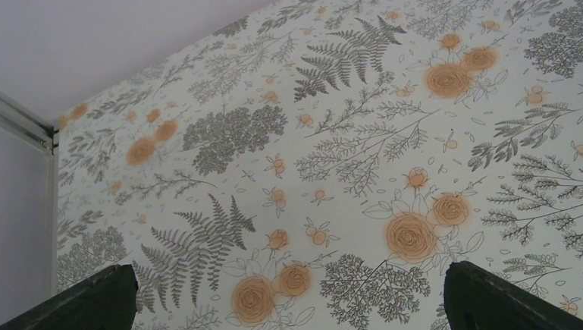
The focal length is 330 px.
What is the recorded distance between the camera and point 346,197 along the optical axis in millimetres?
310

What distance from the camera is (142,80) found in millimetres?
474

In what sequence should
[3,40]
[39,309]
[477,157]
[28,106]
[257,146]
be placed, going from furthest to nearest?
[28,106] > [3,40] > [257,146] > [477,157] > [39,309]

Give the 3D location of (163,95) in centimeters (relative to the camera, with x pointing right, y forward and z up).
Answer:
(-17.7, 44.6, 9.5)

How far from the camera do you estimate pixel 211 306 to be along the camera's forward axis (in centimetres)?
29.3

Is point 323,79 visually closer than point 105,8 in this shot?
Yes

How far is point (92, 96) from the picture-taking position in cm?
50.2

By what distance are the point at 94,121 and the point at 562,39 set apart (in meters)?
0.571

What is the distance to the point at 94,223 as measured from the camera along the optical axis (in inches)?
14.62

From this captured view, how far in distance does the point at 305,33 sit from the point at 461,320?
40.7cm

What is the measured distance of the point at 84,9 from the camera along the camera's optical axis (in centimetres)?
40.4

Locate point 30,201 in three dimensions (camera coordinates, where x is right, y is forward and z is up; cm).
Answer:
(-35.0, 42.7, -4.9)

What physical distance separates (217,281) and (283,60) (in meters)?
0.275

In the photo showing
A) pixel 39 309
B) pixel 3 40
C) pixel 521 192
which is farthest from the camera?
pixel 3 40

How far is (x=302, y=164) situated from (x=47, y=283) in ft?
1.051

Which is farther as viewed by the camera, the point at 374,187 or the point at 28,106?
the point at 28,106

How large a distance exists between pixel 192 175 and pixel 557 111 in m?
0.363

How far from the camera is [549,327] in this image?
0.059 metres

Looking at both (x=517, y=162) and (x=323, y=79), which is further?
(x=323, y=79)

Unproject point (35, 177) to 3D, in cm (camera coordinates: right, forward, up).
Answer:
(-36.4, 45.2, -1.7)

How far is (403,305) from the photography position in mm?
256

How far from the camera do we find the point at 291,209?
0.318 m

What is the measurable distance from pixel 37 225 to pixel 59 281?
120mm
